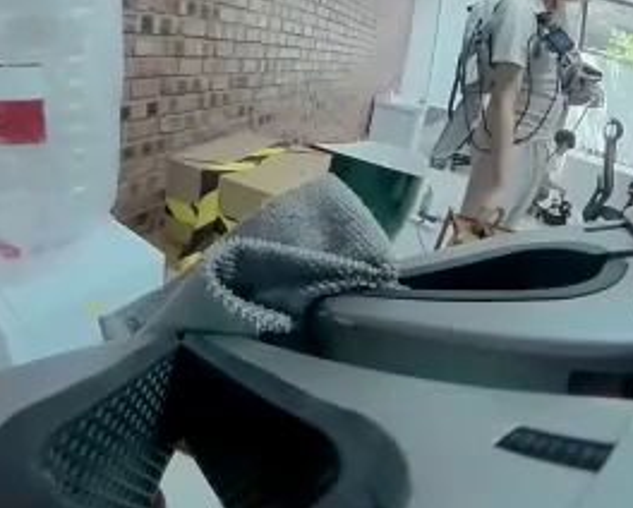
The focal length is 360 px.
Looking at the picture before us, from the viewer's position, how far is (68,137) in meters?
0.36

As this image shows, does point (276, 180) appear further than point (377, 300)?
Yes

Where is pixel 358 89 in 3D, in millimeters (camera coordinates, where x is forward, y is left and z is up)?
(2814, -396, 1289)

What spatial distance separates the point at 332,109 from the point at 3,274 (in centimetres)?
227.5

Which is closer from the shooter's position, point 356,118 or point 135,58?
point 135,58

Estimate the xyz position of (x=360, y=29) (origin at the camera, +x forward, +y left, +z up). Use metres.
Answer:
(2.383, -0.416, 1.577)

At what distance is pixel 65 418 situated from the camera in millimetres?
60

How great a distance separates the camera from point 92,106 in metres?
0.37

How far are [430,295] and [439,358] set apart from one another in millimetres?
20

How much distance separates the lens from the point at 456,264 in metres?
0.12

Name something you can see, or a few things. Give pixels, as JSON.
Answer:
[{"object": "person", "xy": [535, 101]}, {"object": "cloth", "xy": [296, 243]}]

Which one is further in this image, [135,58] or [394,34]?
[394,34]

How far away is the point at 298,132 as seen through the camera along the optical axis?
1958mm

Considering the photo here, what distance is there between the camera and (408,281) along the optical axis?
125mm

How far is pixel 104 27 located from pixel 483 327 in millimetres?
475

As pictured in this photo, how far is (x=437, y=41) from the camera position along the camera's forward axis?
4.14 meters

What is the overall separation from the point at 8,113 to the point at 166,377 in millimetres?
392

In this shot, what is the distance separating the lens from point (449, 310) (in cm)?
9.8
